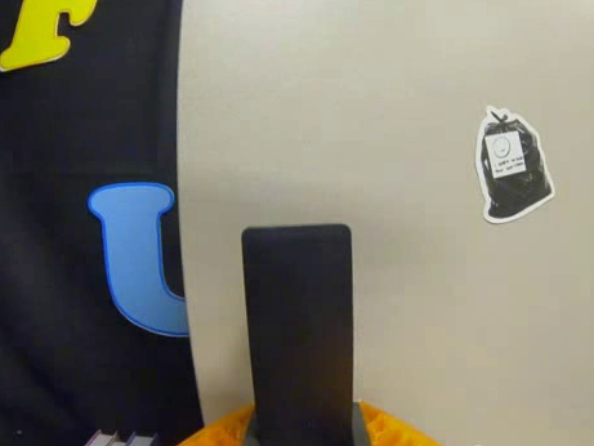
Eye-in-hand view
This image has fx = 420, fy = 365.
Question: Next: pixel (156,226) or pixel (266,67), which is closer to the camera?
A) pixel (266,67)
B) pixel (156,226)
Answer: A) pixel (266,67)

Question: Need depth of pixel (97,409) from the camera.
A) 1.31 meters
B) 0.70 meters
Answer: B) 0.70 meters

Question: Could you estimate how far pixel (84,369) is from the camera?
A) 5.32 meters
B) 2.70 meters
C) 1.36 meters
D) 0.69 meters
Answer: D) 0.69 meters

Question: Give me the depth of pixel (34,365).
A) 0.68 meters
B) 0.35 meters
Answer: A) 0.68 meters

